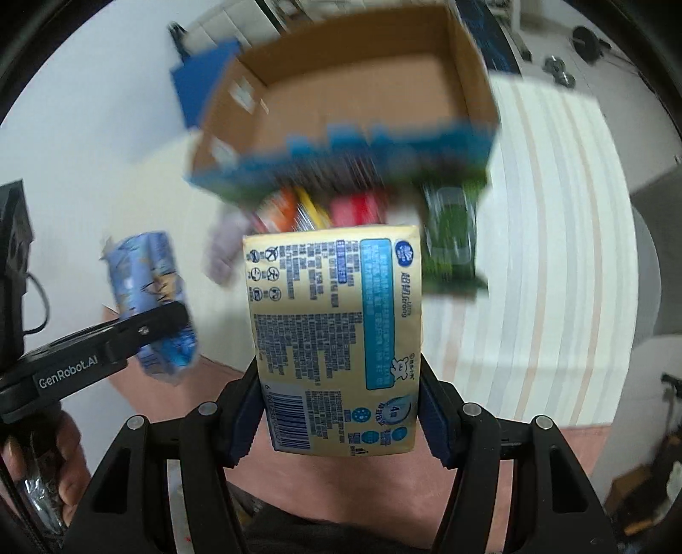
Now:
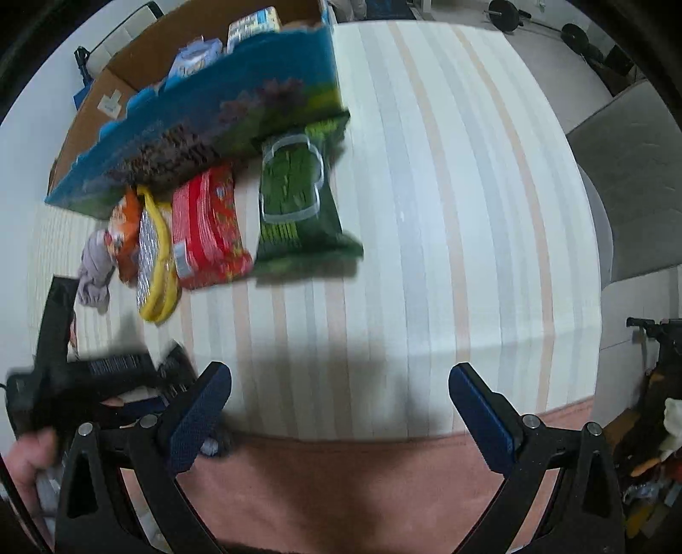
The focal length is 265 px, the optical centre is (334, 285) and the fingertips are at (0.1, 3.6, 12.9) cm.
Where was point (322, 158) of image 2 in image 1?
[472, 215]
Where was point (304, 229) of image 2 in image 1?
[457, 270]
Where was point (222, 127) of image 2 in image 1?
[396, 167]
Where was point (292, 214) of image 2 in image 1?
[451, 255]
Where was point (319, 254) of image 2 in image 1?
[458, 282]
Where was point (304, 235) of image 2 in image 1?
[455, 271]
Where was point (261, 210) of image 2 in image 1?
[426, 244]
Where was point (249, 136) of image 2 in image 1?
[411, 175]
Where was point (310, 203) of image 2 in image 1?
[464, 250]
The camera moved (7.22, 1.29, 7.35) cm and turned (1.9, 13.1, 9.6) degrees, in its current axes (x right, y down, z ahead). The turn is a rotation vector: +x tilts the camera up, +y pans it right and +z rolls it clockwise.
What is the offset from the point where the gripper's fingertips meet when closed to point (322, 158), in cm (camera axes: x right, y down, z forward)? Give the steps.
In image 1: (472, 215)
Lens distortion: too large to triangulate
Depth by eye ≈ 16.7 cm
Right of the camera ≈ -0.9 cm
Down from the camera ≈ -8.7 cm
Offset = (right, down, depth) − fingertips = (-0.9, -8.7, 16.7) − (0.1, 3.6, 12.9) = (-1.0, -12.3, 3.8) cm
If I closed now, would that point be between the fingertips? no
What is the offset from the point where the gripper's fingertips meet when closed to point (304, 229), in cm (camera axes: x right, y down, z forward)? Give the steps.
In image 1: (457, 270)
Lens distortion: too large to triangulate
Depth by eye ≈ 16.5 cm
Right of the camera = (x − centre x) × depth / focal length = (304 − 334) × 16.5 / 265 = -1.9 cm
Down from the camera = (y − centre y) × depth / focal length = (229 − 285) × 16.5 / 265 = -3.5 cm
Offset = (right, down, depth) − fingertips = (-1.9, -3.5, 16.5) − (0.1, 3.6, 12.9) = (-2.0, -7.1, 3.6) cm
If I closed now, would that point be between the fingertips? no
